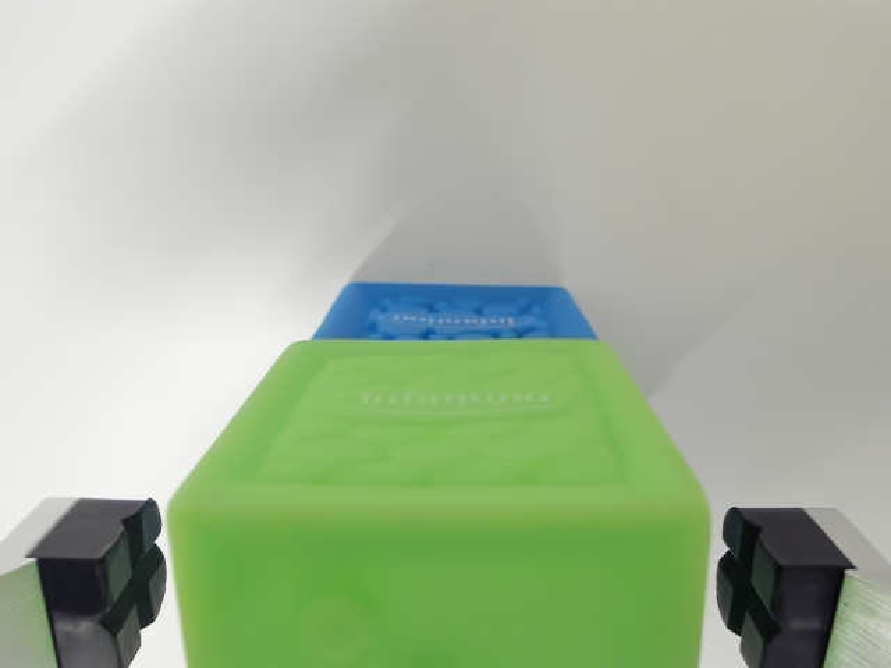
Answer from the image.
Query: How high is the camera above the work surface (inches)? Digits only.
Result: 6.6
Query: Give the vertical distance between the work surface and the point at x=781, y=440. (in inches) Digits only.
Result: 0.0
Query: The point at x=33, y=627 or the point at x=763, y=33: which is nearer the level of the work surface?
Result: point at x=763, y=33
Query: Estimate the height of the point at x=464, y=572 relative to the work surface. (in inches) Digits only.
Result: 4.1
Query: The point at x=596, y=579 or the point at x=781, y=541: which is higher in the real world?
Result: point at x=596, y=579
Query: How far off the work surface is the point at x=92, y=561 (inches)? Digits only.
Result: 3.6
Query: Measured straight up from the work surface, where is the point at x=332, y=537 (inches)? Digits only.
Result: 4.2
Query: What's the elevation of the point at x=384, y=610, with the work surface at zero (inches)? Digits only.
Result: 4.2
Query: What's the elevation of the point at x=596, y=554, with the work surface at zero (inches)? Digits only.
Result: 4.1
